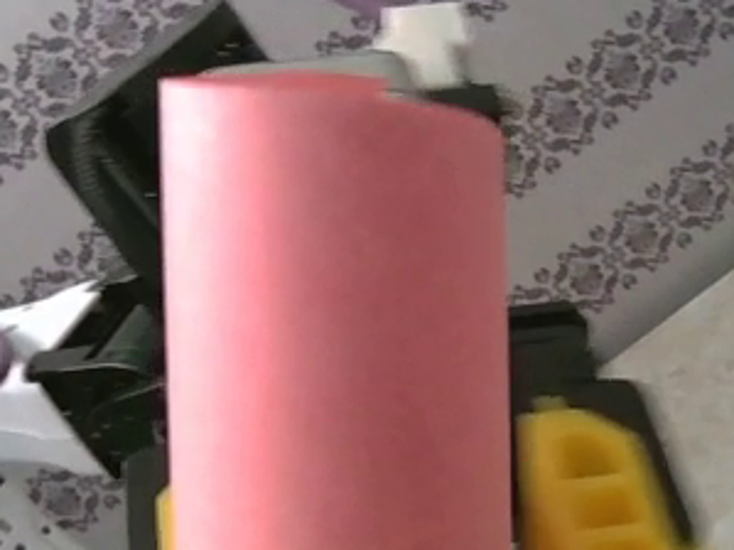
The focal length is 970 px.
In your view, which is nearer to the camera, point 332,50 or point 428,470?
point 428,470

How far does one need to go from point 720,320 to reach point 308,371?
802mm

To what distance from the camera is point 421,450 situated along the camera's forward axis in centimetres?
5.4

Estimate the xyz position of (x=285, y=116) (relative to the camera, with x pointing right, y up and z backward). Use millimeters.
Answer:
(-4, 9, -53)

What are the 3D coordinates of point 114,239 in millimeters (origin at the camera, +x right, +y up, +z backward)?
(-73, 10, -280)

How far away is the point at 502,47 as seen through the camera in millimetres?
760

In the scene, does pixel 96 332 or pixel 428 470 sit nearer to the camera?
pixel 428 470

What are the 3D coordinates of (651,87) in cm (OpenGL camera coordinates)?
(22.9, 15.1, -78.6)

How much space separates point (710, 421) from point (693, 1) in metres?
0.328

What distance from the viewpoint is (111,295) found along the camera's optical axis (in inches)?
13.96

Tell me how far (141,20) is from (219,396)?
0.690m

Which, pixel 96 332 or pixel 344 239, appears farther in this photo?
pixel 96 332

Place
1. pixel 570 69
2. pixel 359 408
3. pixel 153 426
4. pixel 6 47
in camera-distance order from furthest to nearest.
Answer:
pixel 570 69 > pixel 6 47 > pixel 153 426 > pixel 359 408

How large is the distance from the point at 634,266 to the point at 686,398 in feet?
0.444

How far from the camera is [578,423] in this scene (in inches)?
7.63

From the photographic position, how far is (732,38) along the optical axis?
2.563ft

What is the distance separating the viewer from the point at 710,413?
2.355ft

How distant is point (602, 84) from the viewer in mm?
780

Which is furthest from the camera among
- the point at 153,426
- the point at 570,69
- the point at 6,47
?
the point at 570,69

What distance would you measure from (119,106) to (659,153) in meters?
0.642

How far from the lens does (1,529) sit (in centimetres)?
48.7

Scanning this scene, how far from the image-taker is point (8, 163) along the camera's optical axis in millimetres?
718

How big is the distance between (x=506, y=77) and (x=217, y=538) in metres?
0.743
